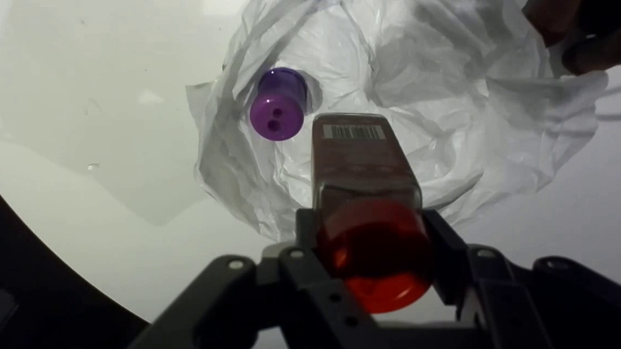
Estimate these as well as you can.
In a depth map where nearer surfaces are rendered brighter, which of the barcode seen at [335, 131] or the red-lidded brown jar seen at [374, 246] would appear brighter? Answer in JSON.
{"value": "the red-lidded brown jar"}

If the left half of the photo were blacked out, could you still see the part of the plastic bag seen at [420, 52]? Answer in JSON.
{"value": "yes"}

